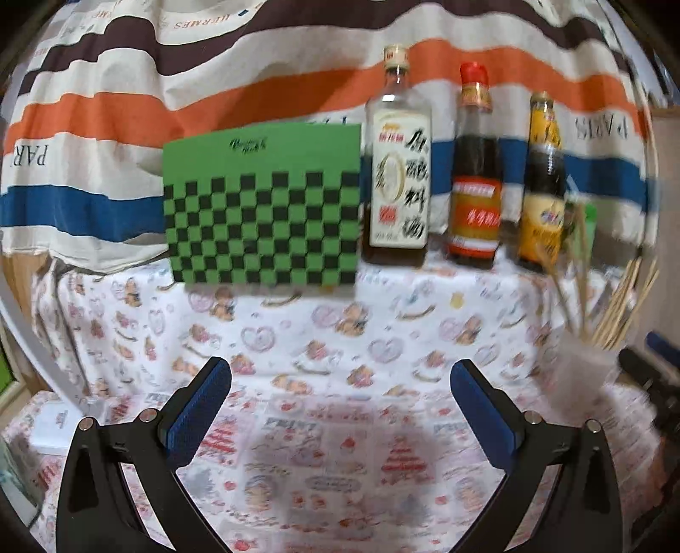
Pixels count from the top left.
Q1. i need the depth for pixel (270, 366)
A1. 27.1 centimetres.

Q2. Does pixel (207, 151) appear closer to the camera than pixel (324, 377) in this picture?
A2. yes

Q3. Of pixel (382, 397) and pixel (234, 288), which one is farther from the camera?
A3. Probably pixel (382, 397).

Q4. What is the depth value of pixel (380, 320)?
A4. It's about 25.6 centimetres away.

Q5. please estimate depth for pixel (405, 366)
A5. Pixel (405, 366) sits about 27.5 centimetres away.

